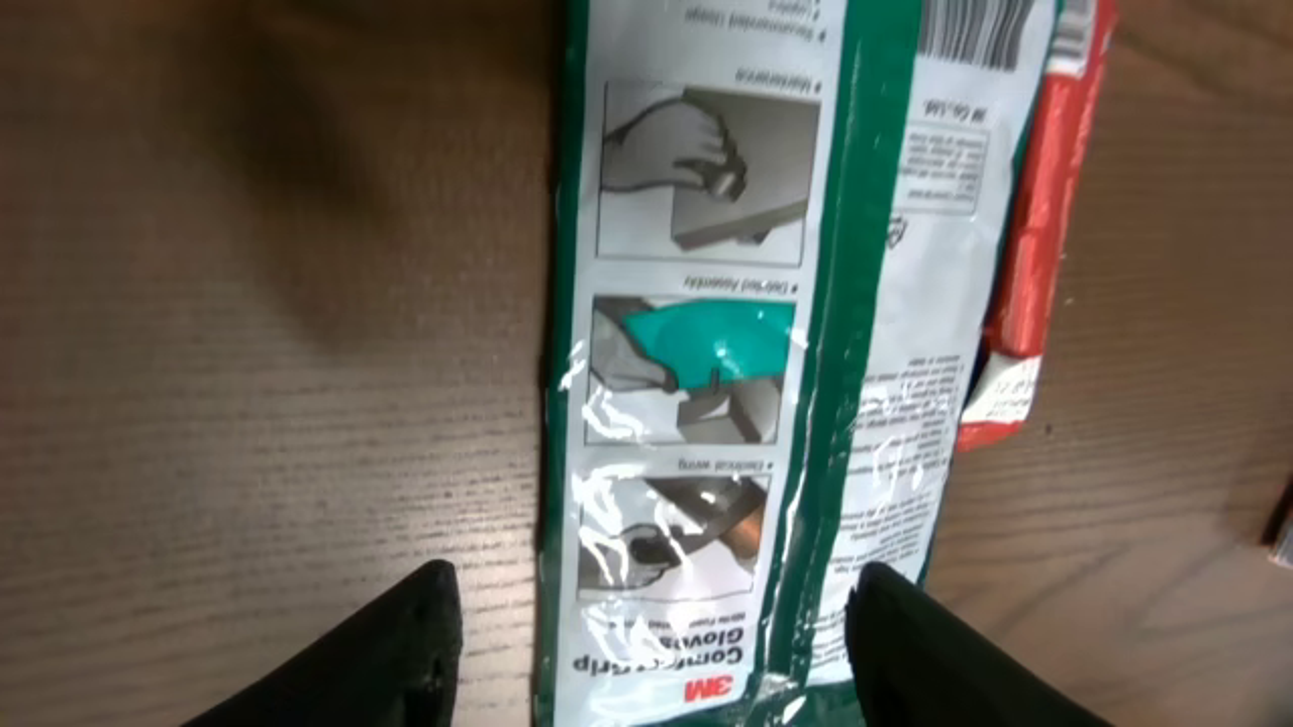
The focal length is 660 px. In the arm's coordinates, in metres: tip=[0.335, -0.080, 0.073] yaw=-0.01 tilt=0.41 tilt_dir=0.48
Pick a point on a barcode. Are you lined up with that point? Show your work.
Barcode: pixel (972, 29)
Going straight down, the gripper lands at: (539, 423)
Offset right in the image ≈ 0.113 m
Offset up in the image ≈ 0.098 m
Image right, in the arm's axes = (cos(yaw), sin(yaw)) = (cos(-0.01), sin(-0.01)) = (1.000, -0.010)
Image up, in the arm's axes = (-sin(yaw), cos(yaw)) = (0.010, 1.000)
Move = offset right * image right + offset up * image up = 0.113 * (1.000, -0.010) + 0.098 * (0.010, 1.000) = (0.114, 0.097) m
New position = tip + move = (0.335, -0.080) + (0.114, 0.097) = (0.449, 0.017) m
Distance to move = sqrt(0.114^2 + 0.097^2) = 0.150 m
Lined up (within 0.02 m)? 0.150 >= 0.02, so no
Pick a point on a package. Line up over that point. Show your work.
Package: pixel (792, 130)
Going straight down, the gripper lands at: (539, 423)
Offset right in the image ≈ 0.060 m
Offset up in the image ≈ 0.071 m
Image right, in the arm's axes = (cos(yaw), sin(yaw)) = (cos(-0.01), sin(-0.01)) = (1.000, -0.010)
Image up, in the arm's axes = (-sin(yaw), cos(yaw)) = (0.010, 1.000)
Move = offset right * image right + offset up * image up = 0.060 * (1.000, -0.010) + 0.071 * (0.010, 1.000) = (0.061, 0.070) m
New position = tip + move = (0.335, -0.080) + (0.061, 0.070) = (0.396, -0.010) m
Distance to move = sqrt(0.061^2 + 0.070^2) = 0.093 m
Lined up to begin with (within 0.02 m)? 0.093 >= 0.02, so no
